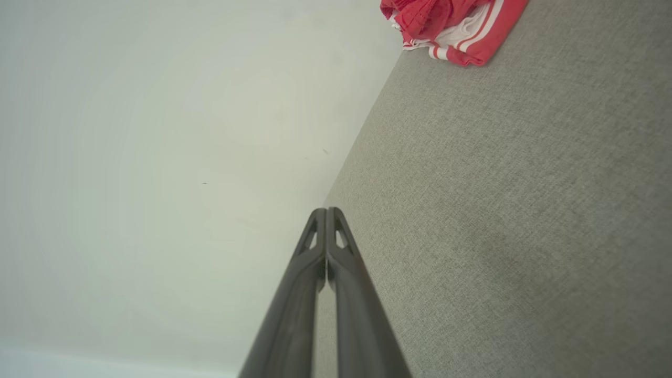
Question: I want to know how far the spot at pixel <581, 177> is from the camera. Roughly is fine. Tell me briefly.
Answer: 13 cm.

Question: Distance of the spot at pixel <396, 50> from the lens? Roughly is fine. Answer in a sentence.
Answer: The depth is 52 cm.

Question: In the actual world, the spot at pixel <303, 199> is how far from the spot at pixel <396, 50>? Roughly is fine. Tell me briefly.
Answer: 40 cm or so.

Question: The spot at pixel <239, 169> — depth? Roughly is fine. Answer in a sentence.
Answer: That's 62 cm.

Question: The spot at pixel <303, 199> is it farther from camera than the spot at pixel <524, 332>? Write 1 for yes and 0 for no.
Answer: 1

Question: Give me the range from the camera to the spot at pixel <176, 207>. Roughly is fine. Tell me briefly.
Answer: Somewhere near 60 cm.

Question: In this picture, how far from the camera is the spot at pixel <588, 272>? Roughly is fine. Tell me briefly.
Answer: Estimated at 11 cm.

